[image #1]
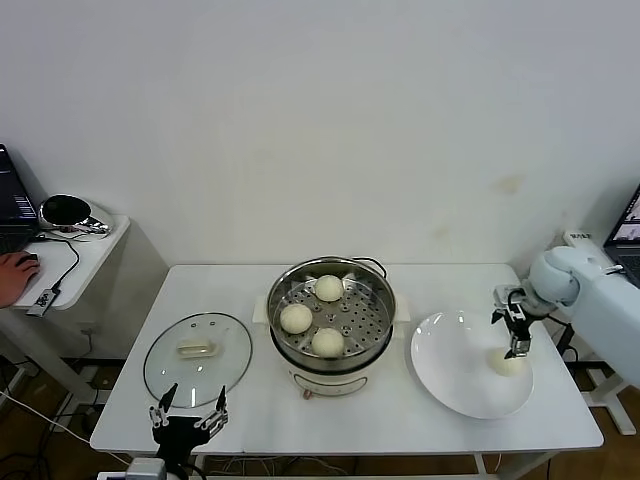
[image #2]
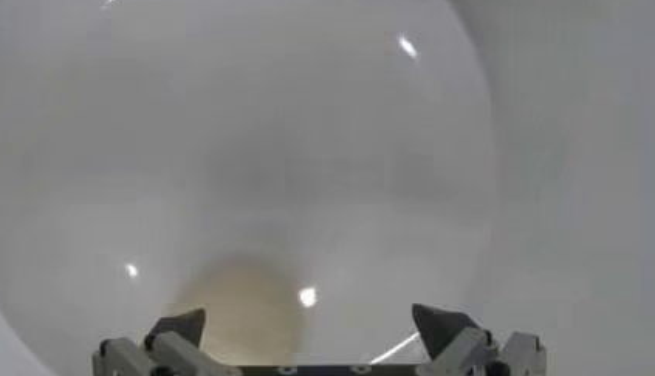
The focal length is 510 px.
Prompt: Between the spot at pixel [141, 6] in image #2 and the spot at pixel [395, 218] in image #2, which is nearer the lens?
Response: the spot at pixel [141, 6] in image #2

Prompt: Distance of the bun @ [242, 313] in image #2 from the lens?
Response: about 0.32 m

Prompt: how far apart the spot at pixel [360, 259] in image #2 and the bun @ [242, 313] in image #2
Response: about 0.08 m

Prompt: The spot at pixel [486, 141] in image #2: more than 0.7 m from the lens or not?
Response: no

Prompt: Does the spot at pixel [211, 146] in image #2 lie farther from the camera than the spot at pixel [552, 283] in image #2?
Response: no

